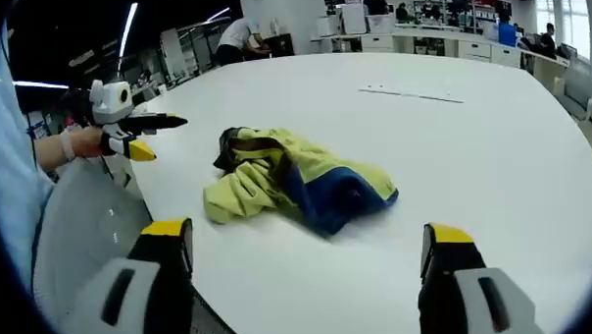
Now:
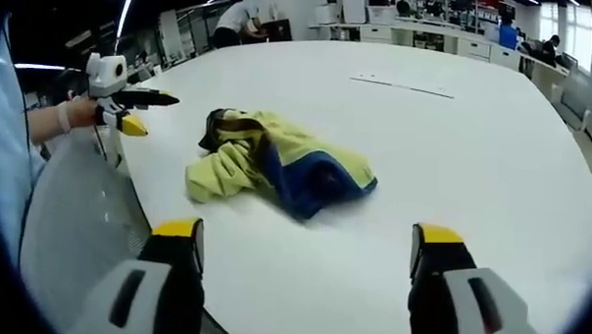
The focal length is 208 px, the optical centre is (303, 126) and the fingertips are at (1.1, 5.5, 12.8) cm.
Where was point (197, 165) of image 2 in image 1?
[215, 187]
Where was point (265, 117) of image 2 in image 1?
[279, 134]
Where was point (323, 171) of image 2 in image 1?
[349, 187]
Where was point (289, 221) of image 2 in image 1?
[314, 238]
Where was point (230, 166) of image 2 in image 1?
[250, 186]
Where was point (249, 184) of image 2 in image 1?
[270, 203]
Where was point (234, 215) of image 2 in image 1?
[257, 234]
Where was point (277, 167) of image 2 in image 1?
[300, 185]
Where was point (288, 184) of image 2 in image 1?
[312, 202]
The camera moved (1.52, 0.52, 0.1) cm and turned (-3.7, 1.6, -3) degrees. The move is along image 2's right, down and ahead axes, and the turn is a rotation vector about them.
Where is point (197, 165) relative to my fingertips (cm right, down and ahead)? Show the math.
In image 1: (215, 187)
Lens distortion: too large to triangulate
Depth ~ 25.0 cm
Right of the camera ~ -14.2 cm
Down from the camera ~ 5.2 cm
Offset = (right, down, depth) - fingertips = (-14.2, 5.2, 25.0) - (1.1, 5.5, 12.8) = (-15.3, -0.3, 12.2) cm
Between the fingers? no
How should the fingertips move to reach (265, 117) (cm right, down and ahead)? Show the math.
In image 1: (279, 134)
Lens distortion: small
Without the rotation = (279, 134) rotated by (3.7, -1.6, 3) degrees = (273, 119)
Disparity in x = 273 - 265 = 8 px, too small to triangulate
Depth ~ 36.6 cm
Right of the camera ~ -6.8 cm
Down from the camera ~ -1.7 cm
Offset = (right, down, depth) - fingertips = (-6.8, -1.7, 36.6) - (1.1, 5.5, 12.8) = (-7.9, -7.2, 23.8) cm
Between the fingers? no
